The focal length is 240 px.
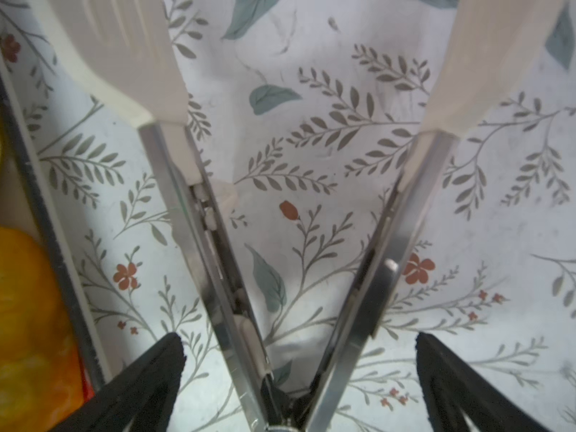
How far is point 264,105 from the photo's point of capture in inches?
4.33

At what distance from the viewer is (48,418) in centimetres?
10.7

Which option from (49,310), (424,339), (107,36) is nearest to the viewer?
(107,36)

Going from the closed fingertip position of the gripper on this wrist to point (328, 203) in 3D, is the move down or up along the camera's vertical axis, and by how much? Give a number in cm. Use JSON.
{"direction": "up", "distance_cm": 5.4}

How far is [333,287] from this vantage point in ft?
0.372

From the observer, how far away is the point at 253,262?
11.6cm

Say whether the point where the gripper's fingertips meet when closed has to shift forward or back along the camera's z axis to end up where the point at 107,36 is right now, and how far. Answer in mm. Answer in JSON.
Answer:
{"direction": "back", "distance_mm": 29}

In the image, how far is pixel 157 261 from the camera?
0.396 feet

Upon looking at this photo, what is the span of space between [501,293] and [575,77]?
0.308 ft

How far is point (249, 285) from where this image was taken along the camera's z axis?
11.7cm

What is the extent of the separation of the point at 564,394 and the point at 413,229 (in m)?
0.123

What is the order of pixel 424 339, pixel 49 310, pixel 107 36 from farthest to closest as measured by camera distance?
pixel 49 310 → pixel 424 339 → pixel 107 36

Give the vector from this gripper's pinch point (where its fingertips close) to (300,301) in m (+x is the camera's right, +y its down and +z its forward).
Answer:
(0.002, -0.010, 0.020)

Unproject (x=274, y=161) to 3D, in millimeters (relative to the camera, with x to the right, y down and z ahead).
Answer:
(-6, -24, 112)

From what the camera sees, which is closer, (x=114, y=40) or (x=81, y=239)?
(x=114, y=40)

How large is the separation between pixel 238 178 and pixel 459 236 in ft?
0.343

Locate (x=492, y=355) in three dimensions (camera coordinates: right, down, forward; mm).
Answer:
(96, 61, 109)

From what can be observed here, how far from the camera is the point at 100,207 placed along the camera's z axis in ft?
0.398

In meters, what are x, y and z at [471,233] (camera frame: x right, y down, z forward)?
(0.084, 0.007, 0.105)

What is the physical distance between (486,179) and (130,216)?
0.166 m

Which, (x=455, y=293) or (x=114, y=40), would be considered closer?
(x=114, y=40)

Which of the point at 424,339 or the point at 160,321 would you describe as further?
the point at 160,321

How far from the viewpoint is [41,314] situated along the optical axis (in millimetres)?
109

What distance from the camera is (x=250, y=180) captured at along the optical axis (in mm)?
113

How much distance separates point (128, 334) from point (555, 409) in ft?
0.679

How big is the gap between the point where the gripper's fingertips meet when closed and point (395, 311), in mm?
50

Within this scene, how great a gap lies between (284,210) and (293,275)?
0.029 meters
